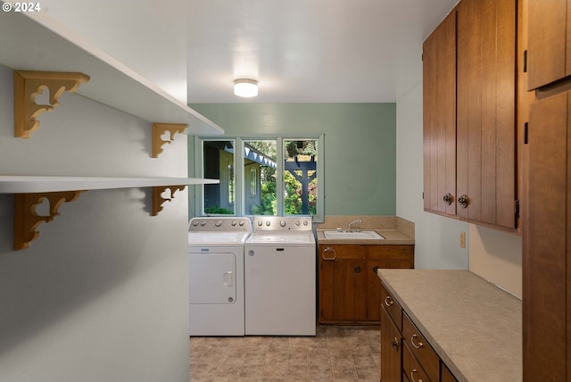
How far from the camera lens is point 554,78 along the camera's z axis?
57 centimetres

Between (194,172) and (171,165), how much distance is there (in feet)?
6.97

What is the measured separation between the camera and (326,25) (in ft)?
6.05

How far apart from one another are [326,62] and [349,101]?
47.7 inches

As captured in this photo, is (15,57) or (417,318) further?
(417,318)

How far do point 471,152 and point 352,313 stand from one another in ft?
7.27

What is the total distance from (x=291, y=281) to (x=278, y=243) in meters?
0.38

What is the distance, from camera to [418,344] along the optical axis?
4.33 ft

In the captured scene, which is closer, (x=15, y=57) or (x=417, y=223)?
(x=15, y=57)

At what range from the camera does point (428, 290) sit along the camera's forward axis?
5.38 ft

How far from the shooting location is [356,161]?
144 inches

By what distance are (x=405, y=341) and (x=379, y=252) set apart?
1.62 metres

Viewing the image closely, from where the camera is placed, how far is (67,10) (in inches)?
34.4

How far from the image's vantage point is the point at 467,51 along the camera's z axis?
1402mm

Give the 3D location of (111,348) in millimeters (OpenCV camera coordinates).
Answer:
(-598, 540, 1083)

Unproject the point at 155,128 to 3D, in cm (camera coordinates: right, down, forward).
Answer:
(-58, -28, 140)

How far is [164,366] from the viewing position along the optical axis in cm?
151

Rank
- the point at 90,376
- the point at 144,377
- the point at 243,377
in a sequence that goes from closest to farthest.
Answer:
the point at 90,376, the point at 144,377, the point at 243,377

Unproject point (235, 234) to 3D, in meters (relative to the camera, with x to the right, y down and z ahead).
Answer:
(-0.52, 0.46, 3.35)

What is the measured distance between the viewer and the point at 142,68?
1303 millimetres

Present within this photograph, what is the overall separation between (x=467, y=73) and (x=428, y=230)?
166 centimetres

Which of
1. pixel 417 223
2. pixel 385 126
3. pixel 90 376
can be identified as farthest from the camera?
pixel 385 126

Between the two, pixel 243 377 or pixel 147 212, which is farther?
pixel 243 377
